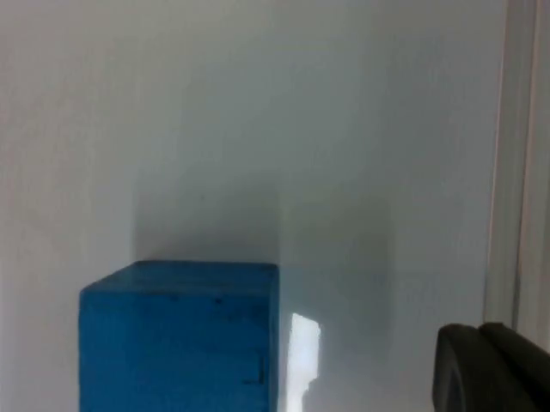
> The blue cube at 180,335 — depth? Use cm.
13.4
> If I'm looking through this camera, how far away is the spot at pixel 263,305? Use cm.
13.5
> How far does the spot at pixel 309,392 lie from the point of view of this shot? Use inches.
7.2
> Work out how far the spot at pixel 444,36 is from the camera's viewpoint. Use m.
0.173
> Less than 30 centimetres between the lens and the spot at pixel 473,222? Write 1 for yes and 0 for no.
1
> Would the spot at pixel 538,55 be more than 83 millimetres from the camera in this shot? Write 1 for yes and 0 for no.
1
